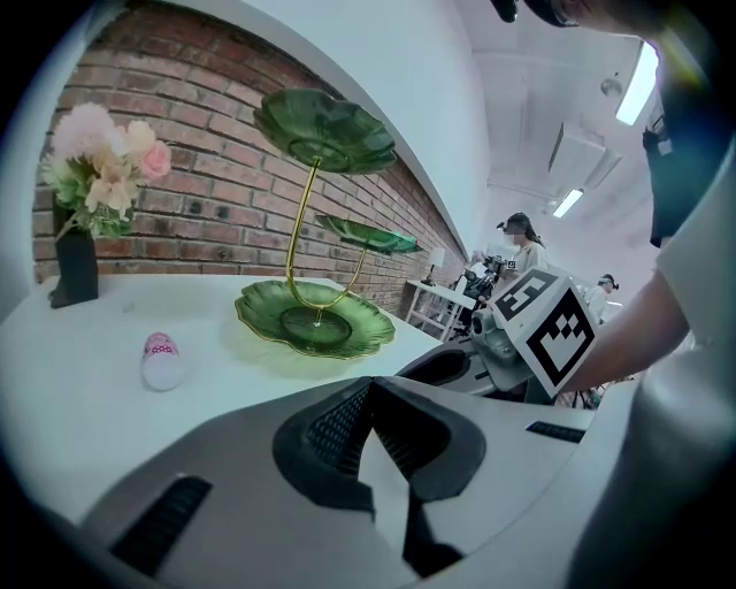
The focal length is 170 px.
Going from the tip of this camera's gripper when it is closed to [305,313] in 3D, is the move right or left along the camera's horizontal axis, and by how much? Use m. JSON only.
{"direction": "left", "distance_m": 0.124}

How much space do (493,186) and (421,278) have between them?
2645 mm

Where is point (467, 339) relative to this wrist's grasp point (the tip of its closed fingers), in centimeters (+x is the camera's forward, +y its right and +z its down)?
(7.0, 10.3, -0.2)

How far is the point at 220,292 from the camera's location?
27.9 centimetres

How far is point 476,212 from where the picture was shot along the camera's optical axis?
2.409m

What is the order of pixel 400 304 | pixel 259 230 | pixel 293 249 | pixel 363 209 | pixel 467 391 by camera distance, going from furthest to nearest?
pixel 400 304 > pixel 363 209 > pixel 259 230 > pixel 293 249 > pixel 467 391

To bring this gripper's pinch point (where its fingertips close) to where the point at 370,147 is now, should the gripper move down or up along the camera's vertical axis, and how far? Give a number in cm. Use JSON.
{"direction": "up", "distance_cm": 20.4}

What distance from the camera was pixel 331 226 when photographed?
253 mm

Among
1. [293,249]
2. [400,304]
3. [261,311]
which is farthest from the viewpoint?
[400,304]

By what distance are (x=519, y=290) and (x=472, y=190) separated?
234.5 centimetres

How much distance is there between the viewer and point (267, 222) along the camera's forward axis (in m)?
0.492

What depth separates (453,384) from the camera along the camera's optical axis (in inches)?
4.96

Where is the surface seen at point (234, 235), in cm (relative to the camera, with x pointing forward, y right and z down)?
(42.5, -40.3, -17.7)

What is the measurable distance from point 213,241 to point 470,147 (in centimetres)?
212.2

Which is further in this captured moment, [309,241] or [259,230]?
[309,241]

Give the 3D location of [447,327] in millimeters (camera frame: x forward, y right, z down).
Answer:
(1341, 641, 268)

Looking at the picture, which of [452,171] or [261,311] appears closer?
[261,311]

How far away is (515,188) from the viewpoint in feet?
7.408

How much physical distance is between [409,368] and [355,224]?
0.193 meters

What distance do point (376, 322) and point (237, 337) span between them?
223 millimetres

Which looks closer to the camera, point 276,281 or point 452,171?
point 276,281

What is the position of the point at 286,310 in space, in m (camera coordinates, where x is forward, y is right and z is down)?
(0.284, -0.143, 0.027)

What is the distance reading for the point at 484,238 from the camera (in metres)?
3.597

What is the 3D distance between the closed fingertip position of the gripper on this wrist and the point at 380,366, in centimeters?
15.7

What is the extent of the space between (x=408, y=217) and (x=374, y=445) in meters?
1.259

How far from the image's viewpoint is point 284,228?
54.5 cm

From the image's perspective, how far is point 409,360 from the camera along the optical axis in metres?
0.298
